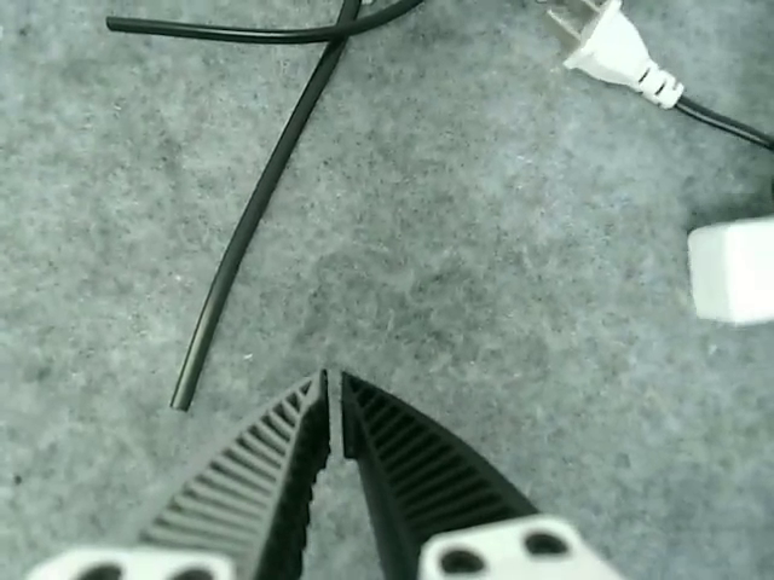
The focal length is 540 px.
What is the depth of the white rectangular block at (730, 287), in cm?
17.1
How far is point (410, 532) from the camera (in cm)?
7.9
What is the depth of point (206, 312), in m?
0.155
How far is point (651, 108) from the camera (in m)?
0.187
